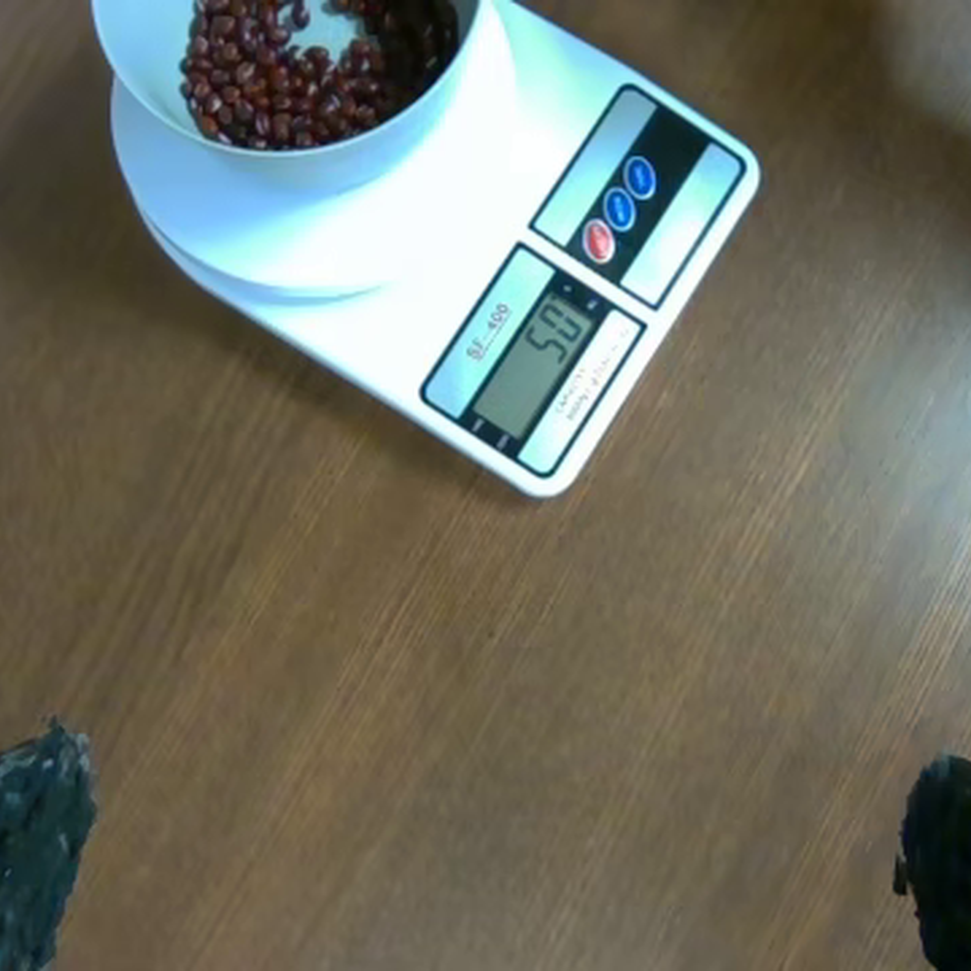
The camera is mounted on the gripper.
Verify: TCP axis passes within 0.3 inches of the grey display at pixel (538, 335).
no
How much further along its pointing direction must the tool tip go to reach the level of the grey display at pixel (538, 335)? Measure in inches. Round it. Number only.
9
